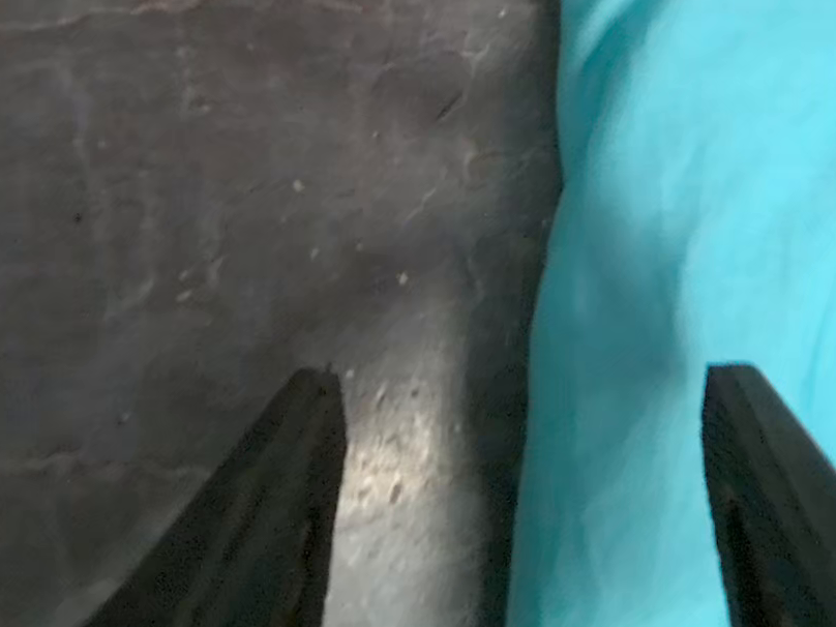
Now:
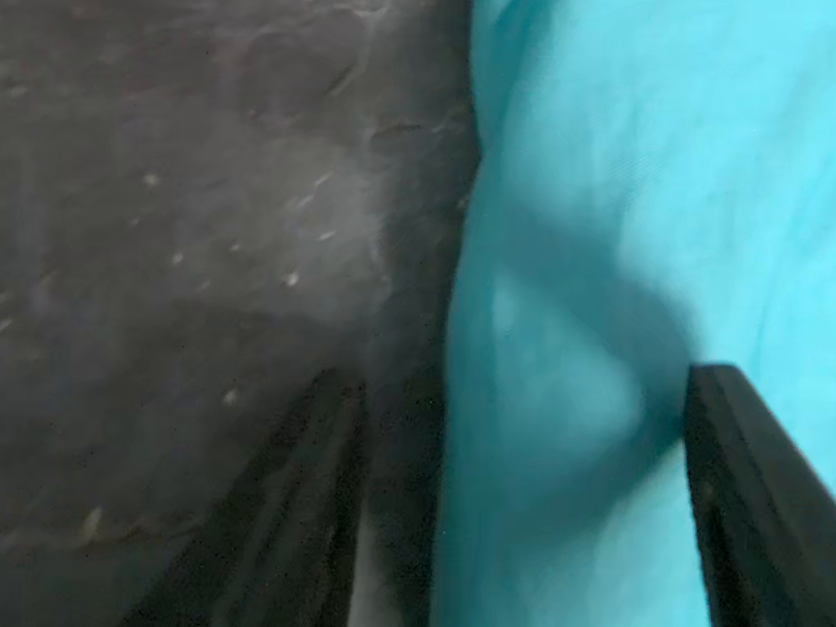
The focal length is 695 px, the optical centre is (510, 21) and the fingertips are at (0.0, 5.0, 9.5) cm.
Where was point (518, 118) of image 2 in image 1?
[598, 150]
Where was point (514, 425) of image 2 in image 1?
[590, 423]
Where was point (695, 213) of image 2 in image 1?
[753, 244]
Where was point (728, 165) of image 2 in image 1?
[785, 201]
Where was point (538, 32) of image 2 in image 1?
[617, 76]
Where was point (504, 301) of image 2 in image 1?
[581, 312]
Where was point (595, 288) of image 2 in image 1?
[662, 305]
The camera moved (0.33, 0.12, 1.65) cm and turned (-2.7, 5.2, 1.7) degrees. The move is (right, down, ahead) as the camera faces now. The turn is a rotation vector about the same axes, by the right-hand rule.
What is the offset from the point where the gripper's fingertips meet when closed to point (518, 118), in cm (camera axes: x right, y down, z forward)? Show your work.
Same point in image 1: (598, 150)
Lens distortion: small
Corrected for the turn = (598, 150) rotated by (2.7, -5.2, -1.7) degrees = (537, 114)
Parallax in x = 537 − 518 = 19 px
Pixels from centre = 537 − 510 = 27 px
Depth = (focal length × move right − pixels from centre × move ahead) / parallax = (695 × 0.33 − 27 × 1.65) / 19 = (229.35 − 44.55) / 19 = 184.8 / 19 = 9.7 cm
Right of the camera = (x − centre x) × depth / focal length = (518 − 510) × 9.7 / 695 = 0.1 cm
Down from the camera = (y − centre y) × depth / focal length = (118 − 21) × 9.7 / 695 = 1.4 cm
From the fingertips = (right, down, depth) − fingertips = (0.1, 1.4, 9.7) − (0.0, 5.0, 9.5) = (0.1, -3.6, 0.2) cm
If I closed now, would that point be between the fingertips? no
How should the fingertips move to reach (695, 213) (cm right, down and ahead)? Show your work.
Same point in image 1: (753, 244)
Lens distortion: small, but non-square pixels can throw off triangulation
Depth ≈ 9.8 cm
Right of the camera = (x − centre x) × depth / focal length = (695 − 510) × 9.8 / 695 = 2.6 cm
Down from the camera = (y − centre y) × depth / focal length = (213 − 21) × 9.8 / 695 = 2.7 cm
From the fingertips = (right, down, depth) − fingertips = (2.6, 2.7, 9.8) − (0.0, 5.0, 9.5) = (2.6, -2.3, 0.3) cm
If I closed now, would that point be between the fingertips? no
